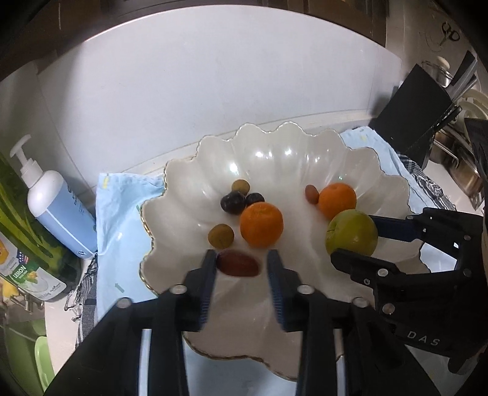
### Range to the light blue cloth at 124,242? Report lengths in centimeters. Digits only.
20.6

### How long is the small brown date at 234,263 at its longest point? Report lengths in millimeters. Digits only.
28

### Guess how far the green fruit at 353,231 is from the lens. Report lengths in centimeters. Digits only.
12.2

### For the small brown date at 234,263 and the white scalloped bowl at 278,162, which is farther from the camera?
white scalloped bowl

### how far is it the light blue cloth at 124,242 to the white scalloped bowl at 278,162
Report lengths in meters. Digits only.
0.234

